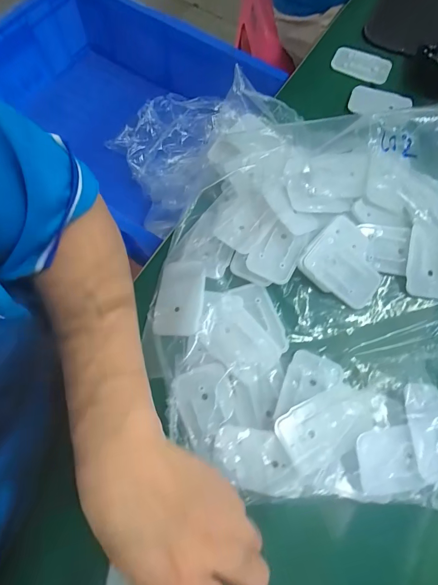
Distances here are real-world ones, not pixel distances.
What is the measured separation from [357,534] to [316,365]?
0.405ft

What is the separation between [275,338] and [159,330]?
10.0cm

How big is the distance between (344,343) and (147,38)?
0.701m

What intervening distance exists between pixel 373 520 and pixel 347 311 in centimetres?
16.2

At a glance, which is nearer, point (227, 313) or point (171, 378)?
point (171, 378)

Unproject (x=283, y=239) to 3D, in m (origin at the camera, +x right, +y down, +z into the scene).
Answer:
(0.060, -0.050, 0.326)

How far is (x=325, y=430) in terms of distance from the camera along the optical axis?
0.874 ft

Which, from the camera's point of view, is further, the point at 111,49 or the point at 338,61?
the point at 111,49

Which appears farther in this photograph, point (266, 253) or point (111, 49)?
point (111, 49)

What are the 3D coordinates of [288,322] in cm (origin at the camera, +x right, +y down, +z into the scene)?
(6.1, 2.7, 31.1)

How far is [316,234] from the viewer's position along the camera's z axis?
0.329 metres

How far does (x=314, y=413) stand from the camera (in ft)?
0.885

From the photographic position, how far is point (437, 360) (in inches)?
11.73

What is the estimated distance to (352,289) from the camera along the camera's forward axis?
0.319 m

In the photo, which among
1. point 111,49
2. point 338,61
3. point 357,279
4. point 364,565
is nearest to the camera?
point 364,565

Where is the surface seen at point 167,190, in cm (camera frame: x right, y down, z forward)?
(-8.8, -17.3, 59.4)

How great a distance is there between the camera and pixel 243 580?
198 mm

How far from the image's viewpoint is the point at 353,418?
27.5cm

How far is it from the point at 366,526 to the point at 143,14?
80.0 centimetres

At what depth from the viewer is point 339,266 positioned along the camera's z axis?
32.1 cm

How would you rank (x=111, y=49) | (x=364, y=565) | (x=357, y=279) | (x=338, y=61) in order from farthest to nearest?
(x=111, y=49) > (x=338, y=61) > (x=357, y=279) > (x=364, y=565)

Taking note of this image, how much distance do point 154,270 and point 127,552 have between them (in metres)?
0.214

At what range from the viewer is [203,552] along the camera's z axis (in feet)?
0.623
